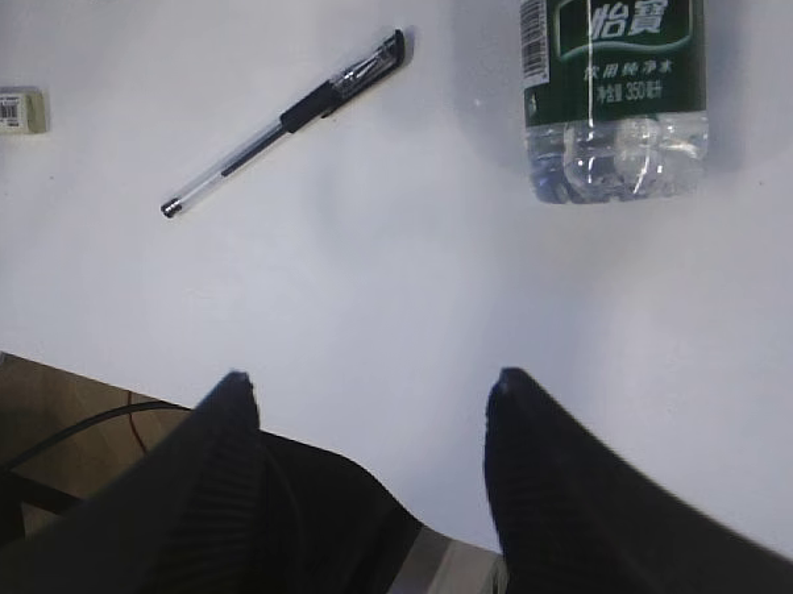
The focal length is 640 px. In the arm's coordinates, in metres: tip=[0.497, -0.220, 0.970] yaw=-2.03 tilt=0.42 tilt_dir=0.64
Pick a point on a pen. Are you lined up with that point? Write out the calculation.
Pen: pixel (366, 73)
Spot straight below the gripper: (510, 223)
Gap right in the picture ~ -0.065 m
Gap up in the picture ~ 0.062 m
Picture right, in the arm's axes = (cos(yaw), sin(yaw)) = (cos(-2.03), sin(-2.03)) = (-0.443, -0.896)
Picture up, in the arm's axes = (-sin(yaw), cos(yaw)) = (0.896, -0.443)
Move = gap right * picture right + gap up * picture up = -0.065 * (-0.443, -0.896) + 0.062 * (0.896, -0.443) = (0.084, 0.031) m
Goal = tip + move = (0.497, -0.220) + (0.084, 0.031) = (0.581, -0.189) m
Length of the move = sqrt(0.084**2 + 0.031**2) = 0.090 m
Lined up (within 0.02 m)? 0.090 >= 0.02, so no
